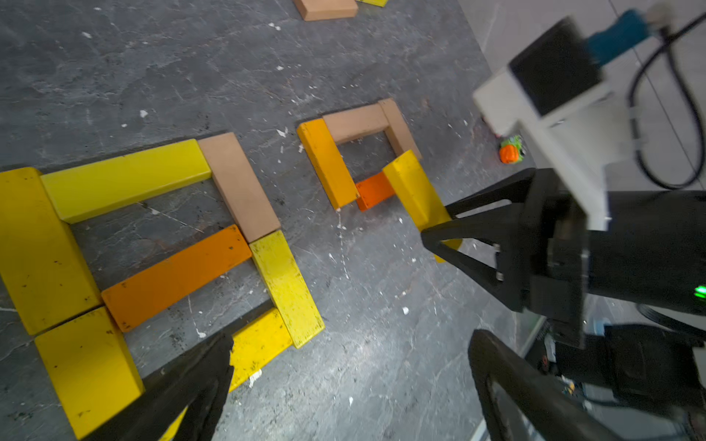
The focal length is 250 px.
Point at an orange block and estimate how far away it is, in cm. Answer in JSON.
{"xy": [158, 287], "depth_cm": 16.7}
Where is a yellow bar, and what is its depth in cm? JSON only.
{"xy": [273, 258], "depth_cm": 20.7}
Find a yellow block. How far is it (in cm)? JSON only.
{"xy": [89, 190], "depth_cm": 16.1}
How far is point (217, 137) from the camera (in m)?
0.208
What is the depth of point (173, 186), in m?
0.189
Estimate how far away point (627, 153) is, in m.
0.123
